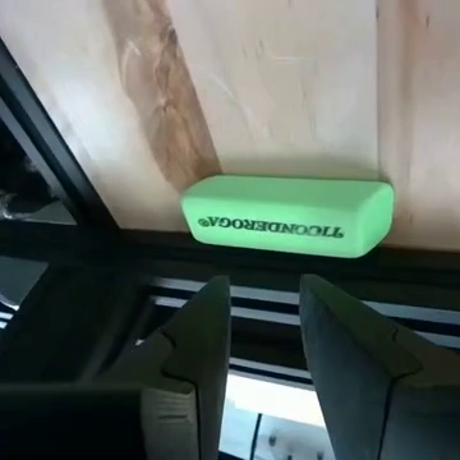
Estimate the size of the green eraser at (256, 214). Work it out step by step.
Real size ≈ 6.1 cm
Endpoints: (182, 212), (392, 220)
Size in pixels = sqrt((392 - 182)^2 + (220 - 212)^2) = 210 px
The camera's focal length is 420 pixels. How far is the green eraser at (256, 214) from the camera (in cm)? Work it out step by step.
Depth = focal length * real size / size in pixels = 420 * 6.1 / 210 = 12.2 cm
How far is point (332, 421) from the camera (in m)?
0.08
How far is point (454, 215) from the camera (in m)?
0.11
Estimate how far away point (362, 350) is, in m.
0.07
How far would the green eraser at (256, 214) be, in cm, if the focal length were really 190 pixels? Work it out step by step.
Depth = focal length * real size / size in pixels = 190 * 6.1 / 210 = 5.5 cm
